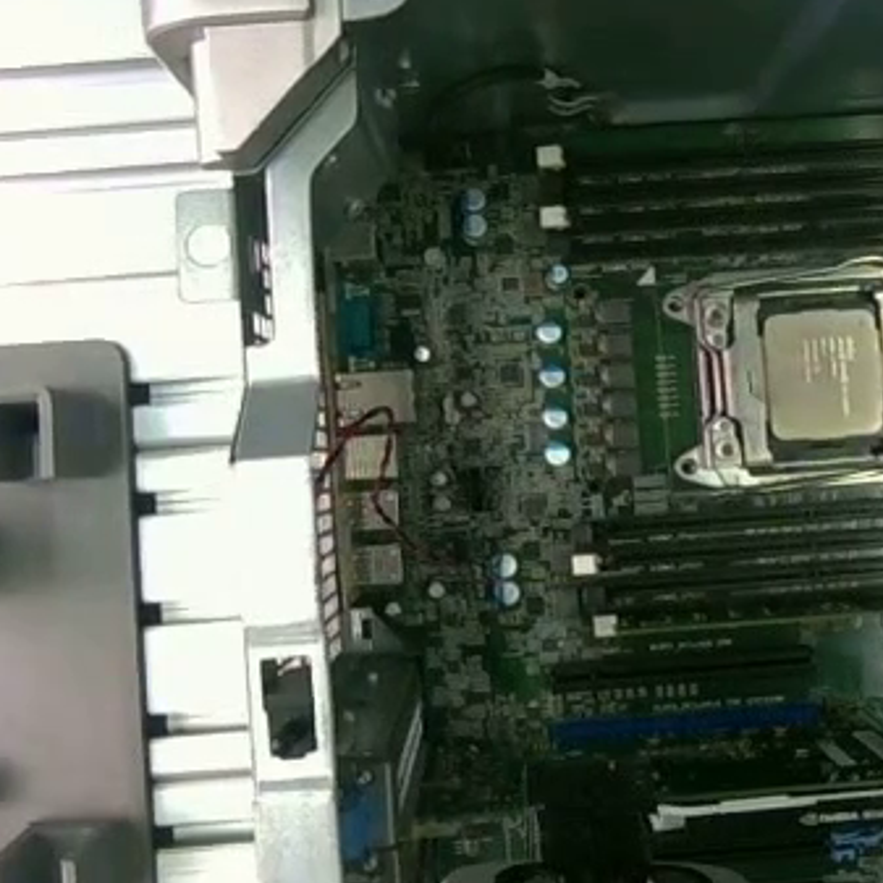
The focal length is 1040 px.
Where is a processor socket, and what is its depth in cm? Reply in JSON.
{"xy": [818, 357], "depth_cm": 35.2}
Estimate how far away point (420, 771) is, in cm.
32.0
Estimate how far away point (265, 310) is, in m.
0.222
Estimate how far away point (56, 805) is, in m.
0.363
